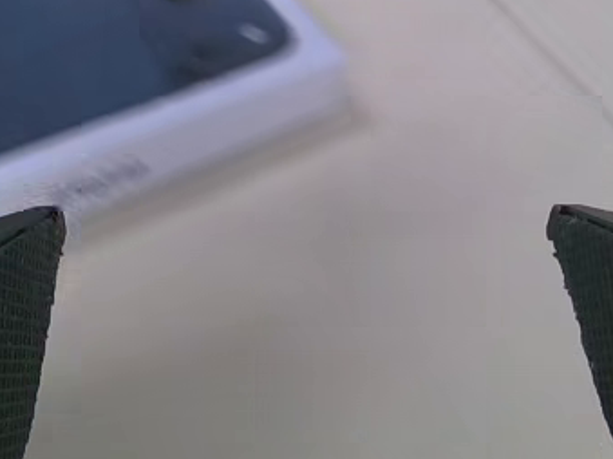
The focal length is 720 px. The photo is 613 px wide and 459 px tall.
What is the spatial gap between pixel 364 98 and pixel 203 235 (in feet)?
0.274

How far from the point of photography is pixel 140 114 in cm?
21.5

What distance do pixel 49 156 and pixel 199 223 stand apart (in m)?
0.048

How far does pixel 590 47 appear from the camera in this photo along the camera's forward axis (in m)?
0.293

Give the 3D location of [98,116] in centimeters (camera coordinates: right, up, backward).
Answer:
(-6.3, 3.4, -21.1)

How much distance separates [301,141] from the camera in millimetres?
238

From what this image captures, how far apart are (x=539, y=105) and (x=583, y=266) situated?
0.188 meters

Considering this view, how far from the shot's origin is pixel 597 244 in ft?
0.307

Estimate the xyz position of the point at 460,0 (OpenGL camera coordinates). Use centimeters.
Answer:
(6.3, 9.5, -29.5)

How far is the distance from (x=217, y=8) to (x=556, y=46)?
0.139 m

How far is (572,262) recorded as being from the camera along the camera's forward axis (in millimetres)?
100

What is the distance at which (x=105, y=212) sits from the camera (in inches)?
8.24

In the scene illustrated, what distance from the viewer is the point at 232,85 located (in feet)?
0.746

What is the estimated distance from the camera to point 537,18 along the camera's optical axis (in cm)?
29.8

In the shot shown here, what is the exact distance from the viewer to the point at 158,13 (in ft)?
0.784

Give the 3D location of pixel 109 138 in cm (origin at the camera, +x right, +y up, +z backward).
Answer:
(-6.0, 2.8, -21.1)
